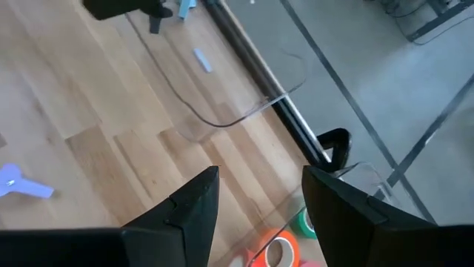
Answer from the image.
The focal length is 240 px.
1. Image-frame direction for moving the orange tape roll at (285, 238) into line with the gripper: left or right?
left
2. Should the green roll at (301, 225) be moved right in order to line up with the stationary gripper?
No
